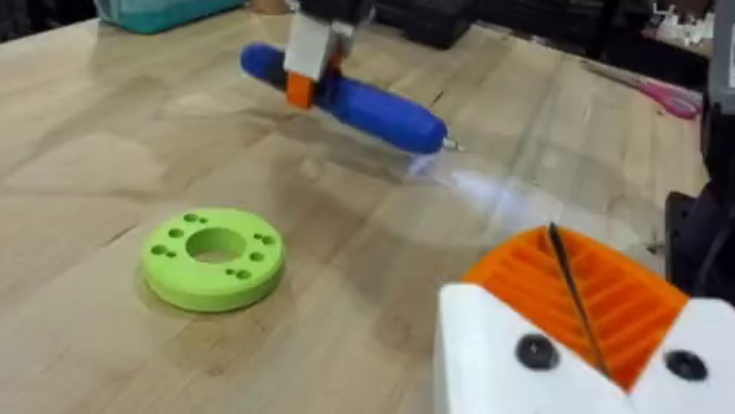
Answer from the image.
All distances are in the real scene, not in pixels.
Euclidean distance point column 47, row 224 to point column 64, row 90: 0.214 metres
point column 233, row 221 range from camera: 0.411 metres
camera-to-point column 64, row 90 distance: 0.574 metres
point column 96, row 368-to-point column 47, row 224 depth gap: 0.091 metres
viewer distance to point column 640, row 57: 1.844 metres
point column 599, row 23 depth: 1.789 metres
